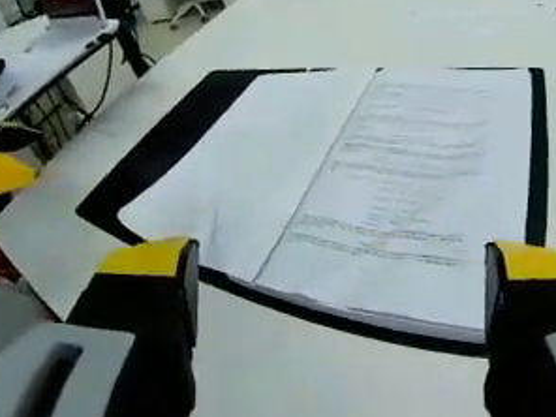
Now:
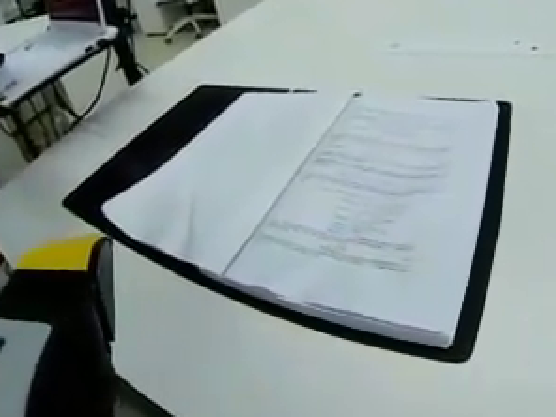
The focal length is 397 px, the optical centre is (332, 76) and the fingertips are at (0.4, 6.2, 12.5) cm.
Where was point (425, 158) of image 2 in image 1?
[461, 135]
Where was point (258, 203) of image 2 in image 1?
[285, 199]
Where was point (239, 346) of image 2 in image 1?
[278, 358]
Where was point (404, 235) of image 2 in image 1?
[450, 224]
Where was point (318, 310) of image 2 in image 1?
[363, 315]
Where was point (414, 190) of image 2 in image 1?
[454, 172]
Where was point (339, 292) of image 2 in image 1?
[384, 293]
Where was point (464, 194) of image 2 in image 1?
[508, 173]
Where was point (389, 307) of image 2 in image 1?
[440, 306]
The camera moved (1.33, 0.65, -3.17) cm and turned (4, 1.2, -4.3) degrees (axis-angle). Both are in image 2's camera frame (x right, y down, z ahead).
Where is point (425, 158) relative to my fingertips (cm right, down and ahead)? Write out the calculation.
Match in image 1: (461, 135)
Lens distortion: too large to triangulate
Depth ≈ 37.6 cm
Right of the camera ≈ 9.1 cm
Down from the camera ≈ 8.0 cm
From the fingertips = (right, down, depth) − fingertips = (9.1, 8.0, 37.6) − (0.4, 6.2, 12.5) = (8.7, 1.8, 25.1) cm
Would the fingertips close on that exact spot? no
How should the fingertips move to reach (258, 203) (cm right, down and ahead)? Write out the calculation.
Match in image 1: (285, 199)
Lens distortion: too large to triangulate
Depth ≈ 36.2 cm
Right of the camera ≈ -7.1 cm
Down from the camera ≈ 12.1 cm
From the fingertips = (right, down, depth) − fingertips = (-7.1, 12.1, 36.2) − (0.4, 6.2, 12.5) = (-7.5, 5.9, 23.7) cm
Would the fingertips close on that exact spot? no
